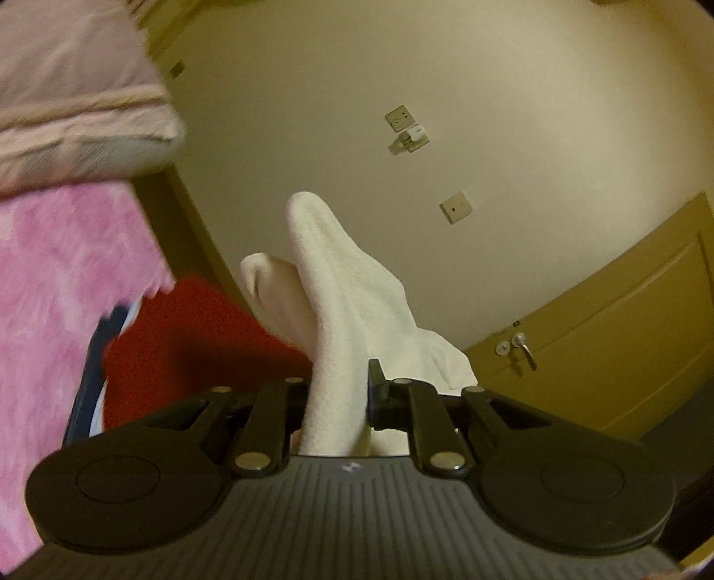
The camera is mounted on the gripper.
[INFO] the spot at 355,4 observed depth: 97.4 centimetres.
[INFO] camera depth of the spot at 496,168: 103.8 centimetres.
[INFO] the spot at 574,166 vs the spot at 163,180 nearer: The spot at 574,166.
